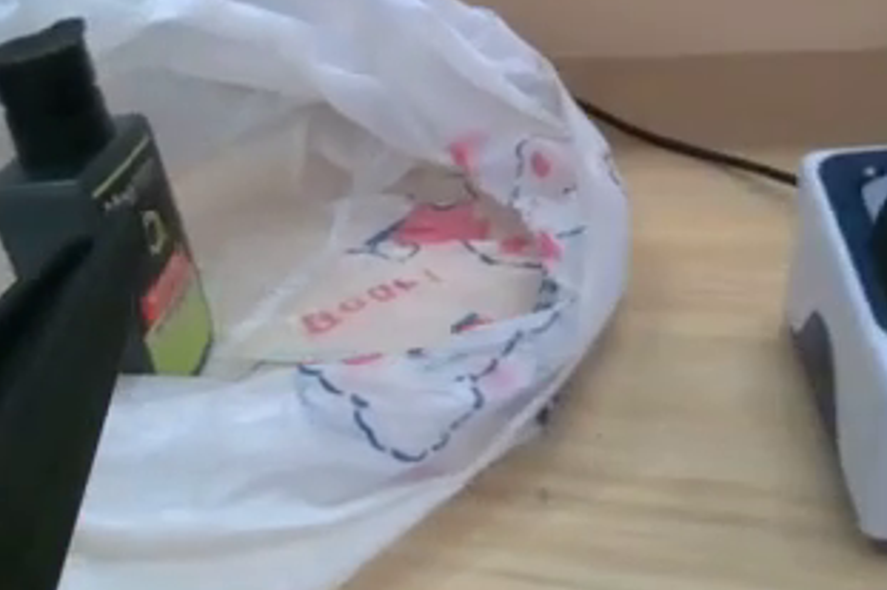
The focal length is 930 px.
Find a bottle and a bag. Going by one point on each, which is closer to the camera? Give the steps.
Bottle: at (86, 169), depth ≈ 30.6 cm
Bag: at (397, 183), depth ≈ 46.8 cm
Comparison: 30.6 < 46.8
Answer: bottle
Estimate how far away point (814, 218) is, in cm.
30.0
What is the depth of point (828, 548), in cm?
26.7
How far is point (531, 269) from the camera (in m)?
0.396
